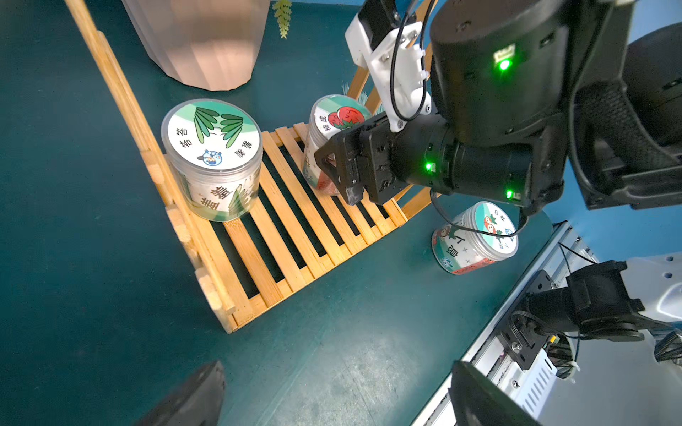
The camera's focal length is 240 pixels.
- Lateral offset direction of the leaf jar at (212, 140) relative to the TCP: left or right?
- The answer is left.
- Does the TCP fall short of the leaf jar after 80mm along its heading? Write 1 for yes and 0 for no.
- 1
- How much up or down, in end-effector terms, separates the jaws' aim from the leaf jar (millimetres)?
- I'd say 60mm up.
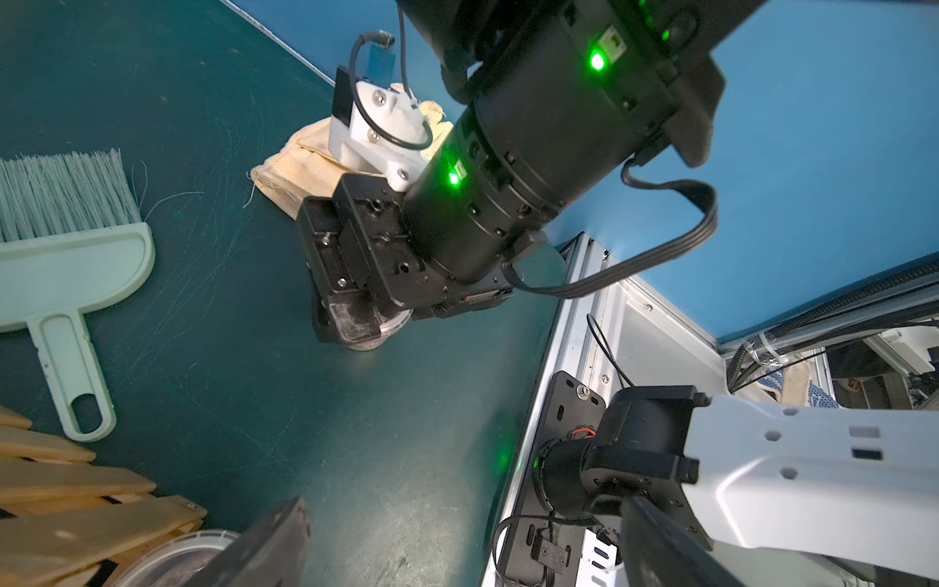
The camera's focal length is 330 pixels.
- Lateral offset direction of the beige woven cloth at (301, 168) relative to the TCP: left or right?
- The answer is left.
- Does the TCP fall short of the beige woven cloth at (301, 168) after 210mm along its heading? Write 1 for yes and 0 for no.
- 1
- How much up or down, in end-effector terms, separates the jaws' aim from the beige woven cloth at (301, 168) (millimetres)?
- I'd say 67mm up.
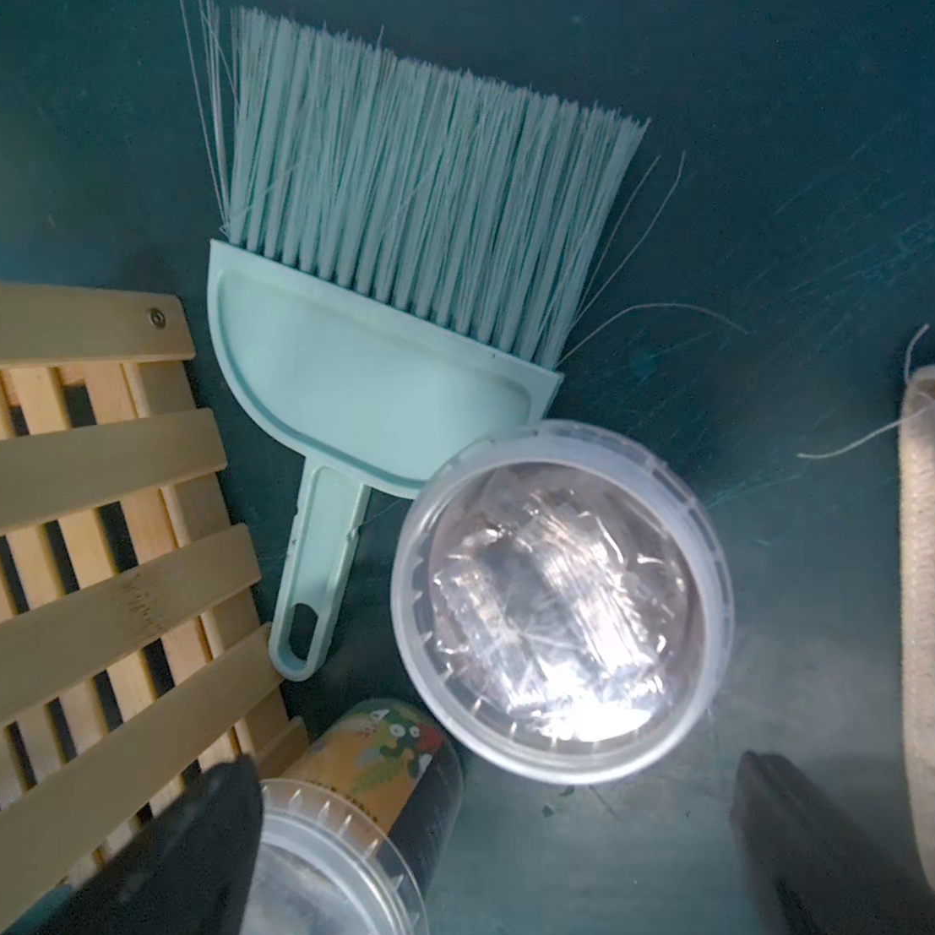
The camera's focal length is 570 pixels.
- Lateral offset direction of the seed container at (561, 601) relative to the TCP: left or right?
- The answer is right.
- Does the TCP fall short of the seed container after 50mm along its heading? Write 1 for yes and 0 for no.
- 0
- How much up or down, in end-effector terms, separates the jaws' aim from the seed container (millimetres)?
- I'd say 16mm up.
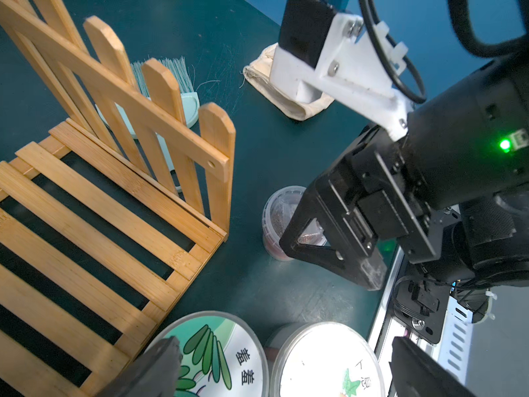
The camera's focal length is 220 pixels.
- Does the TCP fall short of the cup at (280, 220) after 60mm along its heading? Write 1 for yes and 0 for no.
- 1
